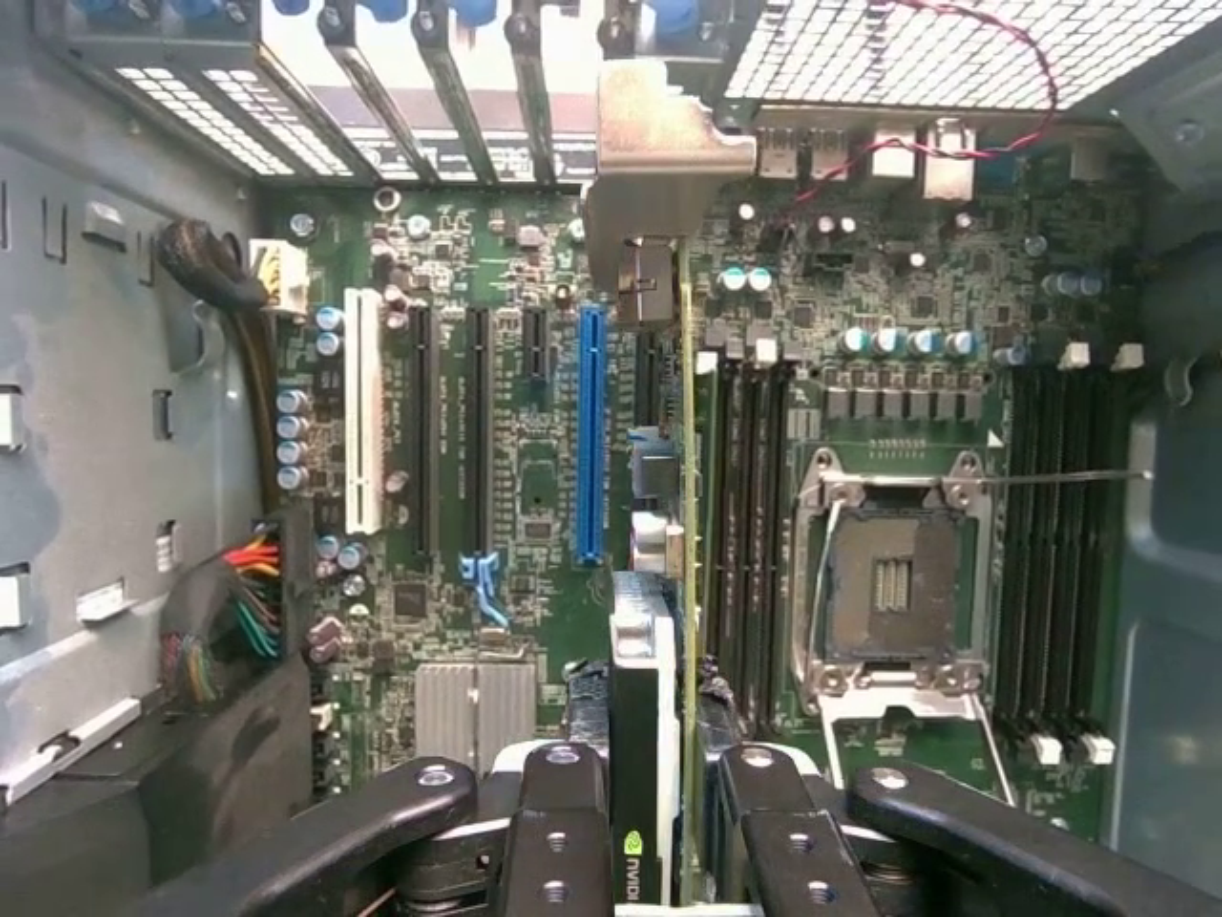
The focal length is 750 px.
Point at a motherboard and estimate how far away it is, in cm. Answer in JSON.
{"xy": [476, 440], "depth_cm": 27.7}
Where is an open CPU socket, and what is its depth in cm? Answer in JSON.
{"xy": [898, 574], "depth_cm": 28.7}
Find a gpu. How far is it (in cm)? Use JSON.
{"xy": [648, 707], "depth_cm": 12.2}
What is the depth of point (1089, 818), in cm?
29.9
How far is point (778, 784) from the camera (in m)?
0.100
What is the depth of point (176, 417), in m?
0.223
